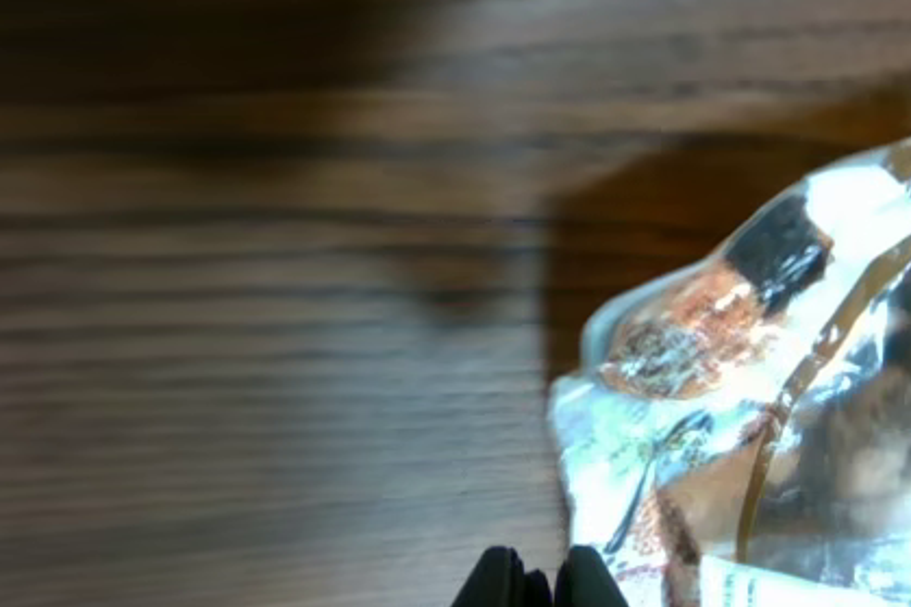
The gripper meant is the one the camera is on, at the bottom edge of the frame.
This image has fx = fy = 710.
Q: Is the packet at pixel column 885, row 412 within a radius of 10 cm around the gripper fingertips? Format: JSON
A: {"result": true}
